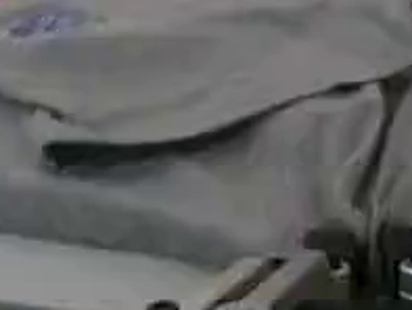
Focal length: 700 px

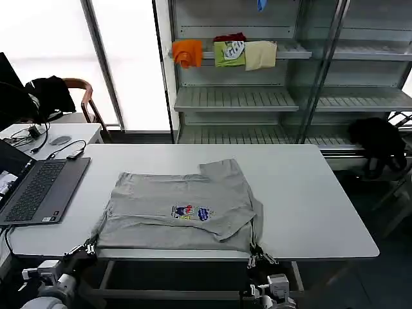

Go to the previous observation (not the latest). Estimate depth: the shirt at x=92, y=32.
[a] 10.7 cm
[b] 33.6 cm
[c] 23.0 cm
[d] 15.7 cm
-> [b]
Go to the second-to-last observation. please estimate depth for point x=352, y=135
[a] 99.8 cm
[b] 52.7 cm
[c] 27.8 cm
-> [c]
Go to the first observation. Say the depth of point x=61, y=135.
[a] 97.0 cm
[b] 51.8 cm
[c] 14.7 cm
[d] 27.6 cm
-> [d]
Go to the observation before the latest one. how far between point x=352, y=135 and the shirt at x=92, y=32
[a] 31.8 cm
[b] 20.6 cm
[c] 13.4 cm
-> [c]
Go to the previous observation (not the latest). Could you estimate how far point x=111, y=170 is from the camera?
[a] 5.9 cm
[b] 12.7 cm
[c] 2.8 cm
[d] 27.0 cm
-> [d]
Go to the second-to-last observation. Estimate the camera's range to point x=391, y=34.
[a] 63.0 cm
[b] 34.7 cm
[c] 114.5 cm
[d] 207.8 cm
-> [b]
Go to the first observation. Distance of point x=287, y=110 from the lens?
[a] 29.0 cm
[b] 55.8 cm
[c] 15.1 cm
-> [a]
